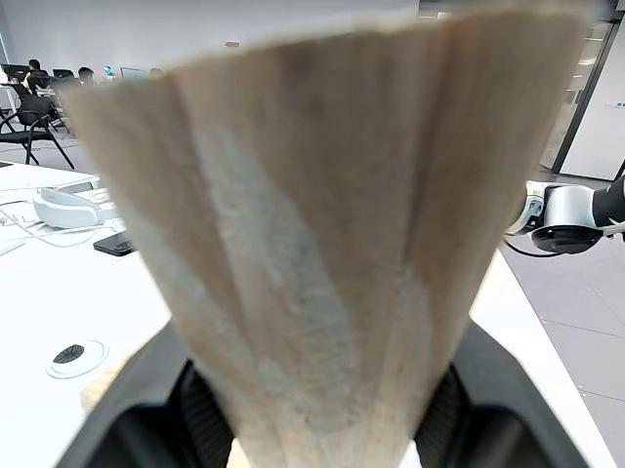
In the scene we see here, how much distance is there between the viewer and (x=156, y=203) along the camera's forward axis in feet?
0.143

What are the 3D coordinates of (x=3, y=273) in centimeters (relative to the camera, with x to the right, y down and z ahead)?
(-49.7, 2.7, 45.9)

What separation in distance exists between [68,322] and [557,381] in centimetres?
59.5

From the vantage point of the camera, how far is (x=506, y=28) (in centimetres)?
3.4

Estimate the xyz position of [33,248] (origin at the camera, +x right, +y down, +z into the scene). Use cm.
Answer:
(-51.8, -1.5, 53.5)

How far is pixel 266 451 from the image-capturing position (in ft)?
0.227

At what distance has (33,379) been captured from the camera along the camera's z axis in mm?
301

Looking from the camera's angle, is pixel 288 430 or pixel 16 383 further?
pixel 16 383

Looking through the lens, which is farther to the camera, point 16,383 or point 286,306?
point 16,383

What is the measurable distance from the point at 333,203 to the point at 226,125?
17 millimetres

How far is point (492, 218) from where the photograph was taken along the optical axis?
0.045m

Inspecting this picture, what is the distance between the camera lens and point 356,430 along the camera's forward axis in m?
0.063

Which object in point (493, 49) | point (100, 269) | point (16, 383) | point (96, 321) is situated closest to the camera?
point (493, 49)

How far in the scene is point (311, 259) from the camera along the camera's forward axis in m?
0.045

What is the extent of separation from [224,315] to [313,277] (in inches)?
0.73

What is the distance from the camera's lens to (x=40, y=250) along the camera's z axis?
530 mm

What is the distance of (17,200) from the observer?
0.708 metres

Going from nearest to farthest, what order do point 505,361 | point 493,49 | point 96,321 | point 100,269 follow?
point 493,49, point 505,361, point 96,321, point 100,269

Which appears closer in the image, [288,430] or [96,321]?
[288,430]

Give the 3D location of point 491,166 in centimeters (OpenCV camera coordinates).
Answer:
(2.4, -1.2, 4.1)

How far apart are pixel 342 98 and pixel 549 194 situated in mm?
455

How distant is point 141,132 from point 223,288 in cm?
2.5
